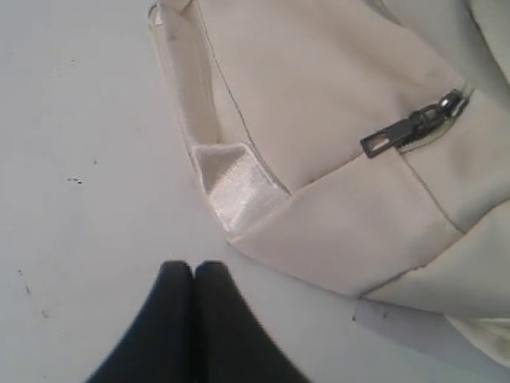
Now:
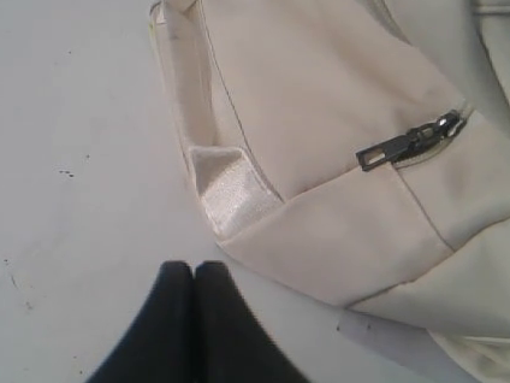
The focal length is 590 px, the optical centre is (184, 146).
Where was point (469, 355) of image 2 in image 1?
[487, 338]
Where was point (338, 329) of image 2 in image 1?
[354, 319]
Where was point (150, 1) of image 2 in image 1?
[148, 4]
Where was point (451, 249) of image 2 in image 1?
[461, 232]
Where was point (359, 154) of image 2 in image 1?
[363, 141]
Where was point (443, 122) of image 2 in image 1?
[445, 102]
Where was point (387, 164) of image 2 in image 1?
[392, 149]
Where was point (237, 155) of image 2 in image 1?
[241, 151]
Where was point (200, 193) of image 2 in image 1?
[207, 191]
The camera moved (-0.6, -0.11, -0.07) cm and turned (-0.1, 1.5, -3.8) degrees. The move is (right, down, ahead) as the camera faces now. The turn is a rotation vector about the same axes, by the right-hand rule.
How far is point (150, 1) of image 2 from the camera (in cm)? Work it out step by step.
In image 1: (148, 4)
Lens distortion: small
Corrected for the turn = (148, 4) rotated by (0.1, -1.5, 3.8) degrees = (142, 0)
Parallax in x = 142 - 150 = -8 px, too small to triangulate
Depth by eye ~ 46.2 cm
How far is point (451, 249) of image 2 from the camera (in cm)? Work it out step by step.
In image 1: (461, 232)
Lens distortion: small
Corrected for the turn = (461, 232) rotated by (0.1, -1.5, 3.8) degrees = (436, 247)
Parallax in x = 436 - 451 = -15 px
Pixels from centre = 436 - 184 = 252 px
Depth = (focal length * move right - pixels from centre * move ahead) / parallax = (590 * (-0.6) - 252 * (-0.07)) / (-15) = (-354 - (-17.64)) / (-15) = -336.36 / (-15) = 22.4 cm
